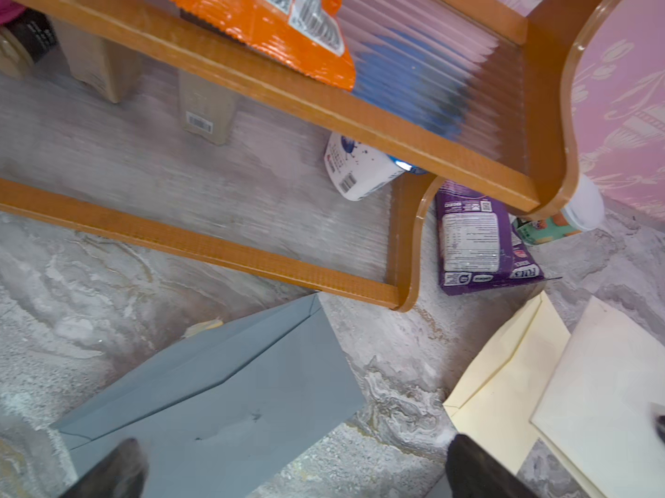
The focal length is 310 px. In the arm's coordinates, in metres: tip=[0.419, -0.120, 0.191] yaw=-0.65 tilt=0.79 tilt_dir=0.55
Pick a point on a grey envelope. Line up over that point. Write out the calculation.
Grey envelope: pixel (220, 410)
Where the gripper would land: (222, 393)
Error right in the picture ≈ -0.001 m
Error up in the picture ≈ -0.012 m
Picture right, in the arm's axes = (cos(yaw), sin(yaw)) = (cos(-0.65), sin(-0.65)) = (0.796, -0.605)
Picture up, in the arm's axes = (-sin(yaw), cos(yaw)) = (0.605, 0.796)
Move = error right × picture right + error up × picture up = -0.001 × (0.796, -0.605) + (-0.012) × (0.605, 0.796) = (-0.008, -0.009) m
Goal = tip + move = (0.419, -0.120) + (-0.008, -0.009) = (0.411, -0.129) m
Length of the move = √((-0.008)² + (-0.009)²) = 0.012 m
Lined up already (within 0.02 m)? 0.012 < 0.02, so yes
